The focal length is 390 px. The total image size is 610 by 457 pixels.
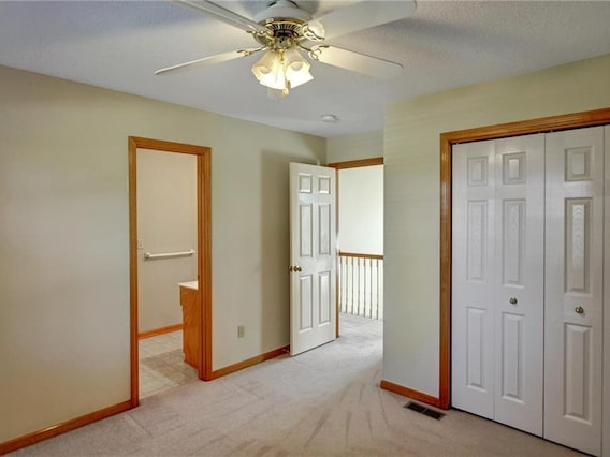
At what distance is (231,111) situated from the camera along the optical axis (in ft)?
11.3

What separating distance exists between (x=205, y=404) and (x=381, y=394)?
1.42 metres

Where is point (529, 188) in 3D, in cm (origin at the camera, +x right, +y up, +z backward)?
(149, 27, -265)

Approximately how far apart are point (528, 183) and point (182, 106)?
106 inches

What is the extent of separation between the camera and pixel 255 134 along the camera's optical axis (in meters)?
3.87

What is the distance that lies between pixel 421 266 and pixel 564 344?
1.03 meters

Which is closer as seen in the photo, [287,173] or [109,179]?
[109,179]

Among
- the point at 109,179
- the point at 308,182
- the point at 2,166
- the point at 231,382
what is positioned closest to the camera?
the point at 2,166

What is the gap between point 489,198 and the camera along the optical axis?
9.27ft

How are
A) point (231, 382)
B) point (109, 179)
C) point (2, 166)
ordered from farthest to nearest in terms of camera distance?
point (231, 382) > point (109, 179) > point (2, 166)

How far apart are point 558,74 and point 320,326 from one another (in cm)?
315

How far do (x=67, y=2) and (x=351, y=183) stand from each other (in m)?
5.29

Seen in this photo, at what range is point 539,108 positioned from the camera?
2598 millimetres

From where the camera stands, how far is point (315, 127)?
408 cm

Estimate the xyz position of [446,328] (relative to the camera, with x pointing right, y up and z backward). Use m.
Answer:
(1.07, -0.76, -3.01)

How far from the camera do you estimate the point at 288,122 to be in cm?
390

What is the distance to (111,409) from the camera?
2833 millimetres

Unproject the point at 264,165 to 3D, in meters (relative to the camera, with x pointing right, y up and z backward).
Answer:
(-0.41, 0.64, -3.98)

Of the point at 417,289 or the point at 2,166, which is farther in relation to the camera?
the point at 417,289

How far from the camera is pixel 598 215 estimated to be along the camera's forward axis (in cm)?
241

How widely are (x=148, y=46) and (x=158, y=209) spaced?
3166 mm

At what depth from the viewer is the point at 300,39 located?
1664 millimetres
